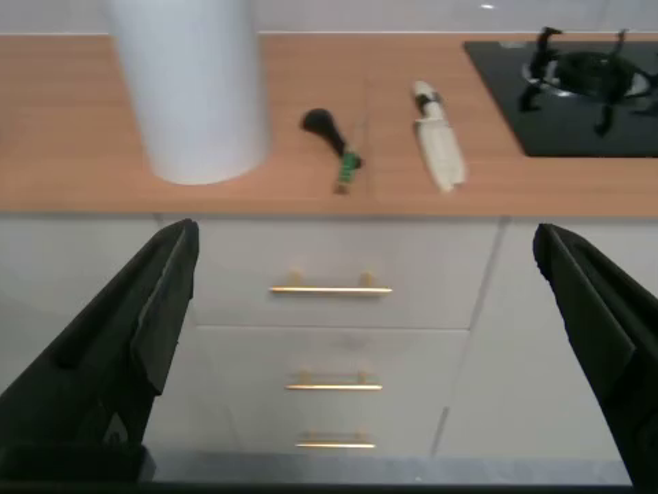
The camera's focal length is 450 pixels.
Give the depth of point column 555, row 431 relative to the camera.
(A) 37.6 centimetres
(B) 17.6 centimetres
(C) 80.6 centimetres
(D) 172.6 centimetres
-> C
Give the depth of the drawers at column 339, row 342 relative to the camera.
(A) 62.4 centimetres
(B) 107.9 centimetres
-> A
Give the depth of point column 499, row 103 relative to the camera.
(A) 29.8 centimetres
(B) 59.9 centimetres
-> B
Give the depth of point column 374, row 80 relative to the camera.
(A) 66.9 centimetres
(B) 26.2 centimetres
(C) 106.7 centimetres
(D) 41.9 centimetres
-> A
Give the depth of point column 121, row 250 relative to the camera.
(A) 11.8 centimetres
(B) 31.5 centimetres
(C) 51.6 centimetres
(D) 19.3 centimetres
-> C
